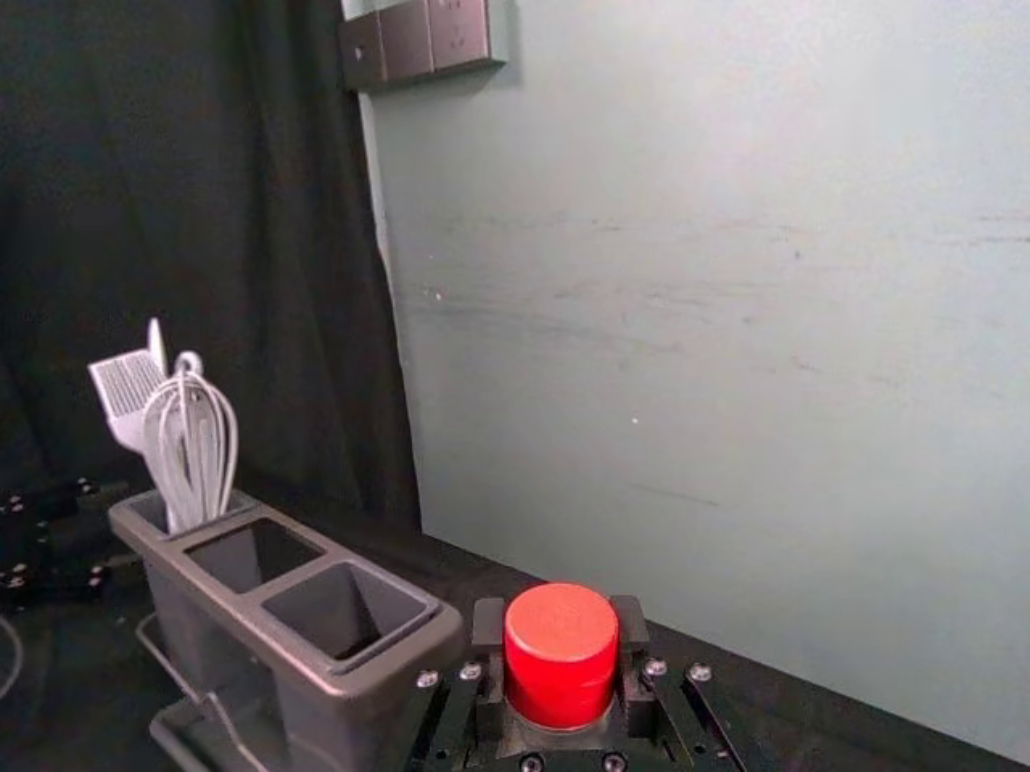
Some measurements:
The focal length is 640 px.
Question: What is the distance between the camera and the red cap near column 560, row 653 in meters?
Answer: 0.126 m

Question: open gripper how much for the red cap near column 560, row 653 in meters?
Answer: 0.024 m

